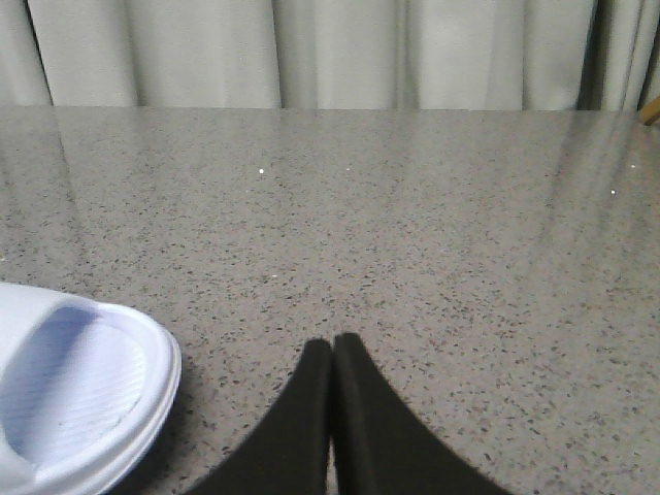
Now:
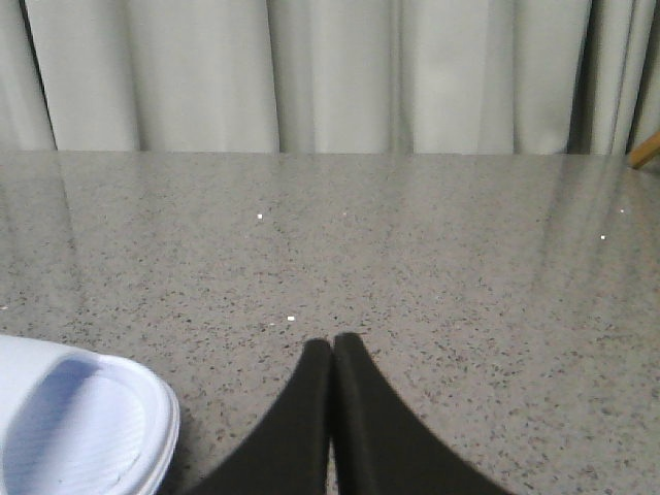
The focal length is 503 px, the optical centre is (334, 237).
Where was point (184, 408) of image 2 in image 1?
[186, 356]
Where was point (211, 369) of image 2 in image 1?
[213, 319]
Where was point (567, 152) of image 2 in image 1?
[577, 108]
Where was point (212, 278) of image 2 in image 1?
[214, 232]
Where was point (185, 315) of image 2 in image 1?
[186, 266]
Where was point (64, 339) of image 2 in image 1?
[63, 289]
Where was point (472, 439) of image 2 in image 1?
[478, 387]
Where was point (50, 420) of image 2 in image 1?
[49, 364]
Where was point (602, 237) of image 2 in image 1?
[613, 192]
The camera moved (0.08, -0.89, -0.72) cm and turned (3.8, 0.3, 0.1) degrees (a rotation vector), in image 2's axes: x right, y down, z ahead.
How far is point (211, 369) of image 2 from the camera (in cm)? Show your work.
In image 1: (213, 319)
Lens distortion: small
With the camera's turn undone = (213, 319) rotated by (-3.8, -0.3, -0.1) degrees = (209, 354)
Disparity in y = 354 - 369 = -15 px
Pixels from centre = 354 - 237 = 117 px
Depth = (focal length · move down - pixels from centre · move ahead) / disparity = (503 · (-0.89) - 117 · (-0.72)) / (-15) = (-447.67 - (-84.24)) / (-15) = -363.43 / (-15) = 24.2 cm
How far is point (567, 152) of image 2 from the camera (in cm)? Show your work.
In image 1: (577, 108)
Lens distortion: small
With the camera's turn undone = (577, 108) rotated by (-3.8, -0.3, -0.1) degrees = (570, 143)
Disparity in y = 143 - 152 = -9 px, too small to triangulate
Estimated depth ≈ 64.6 cm
